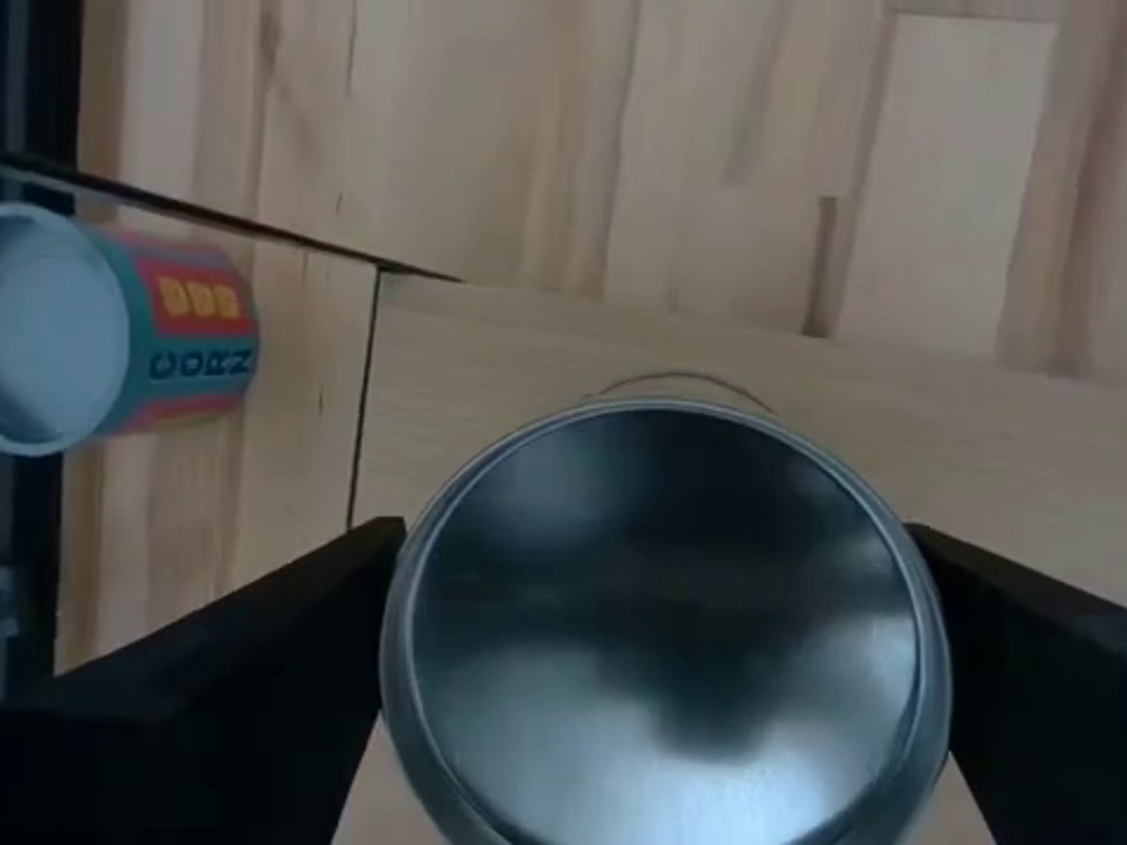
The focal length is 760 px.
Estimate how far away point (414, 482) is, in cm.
19.4
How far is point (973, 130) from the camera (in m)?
0.209
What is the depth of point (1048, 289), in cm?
21.0
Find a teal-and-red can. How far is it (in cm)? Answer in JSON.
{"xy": [52, 329], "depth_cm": 19.8}
